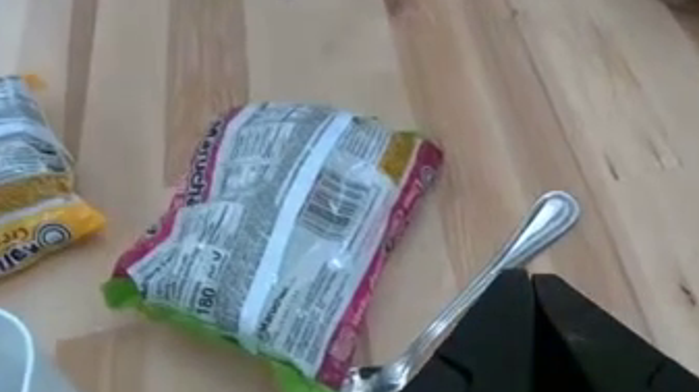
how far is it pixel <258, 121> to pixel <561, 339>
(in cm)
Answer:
roughly 27.3 cm
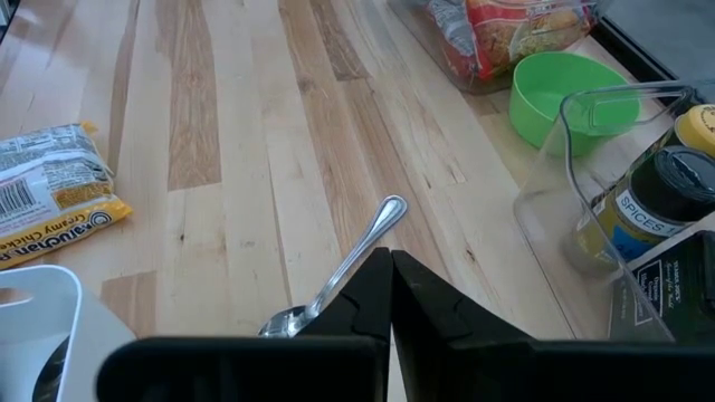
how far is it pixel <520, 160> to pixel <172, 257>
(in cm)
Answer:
roughly 32.4 cm
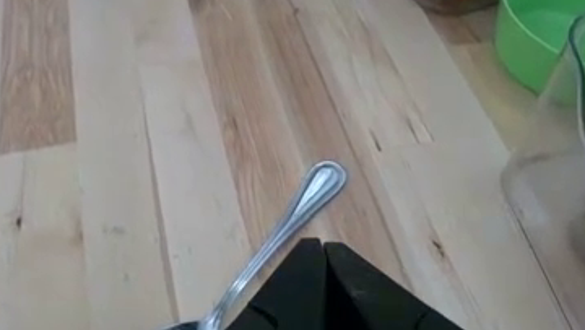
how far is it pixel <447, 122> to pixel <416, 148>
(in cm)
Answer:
roughly 3.3 cm
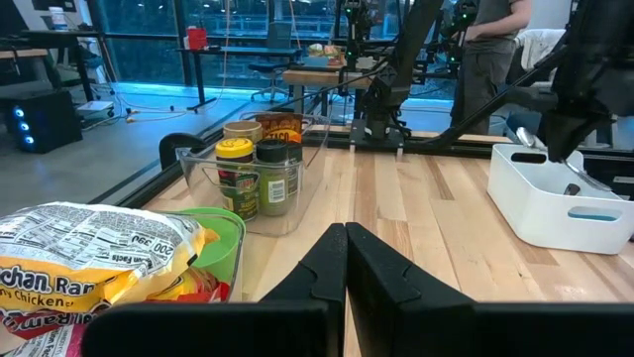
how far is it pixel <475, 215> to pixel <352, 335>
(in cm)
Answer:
roughly 30.5 cm
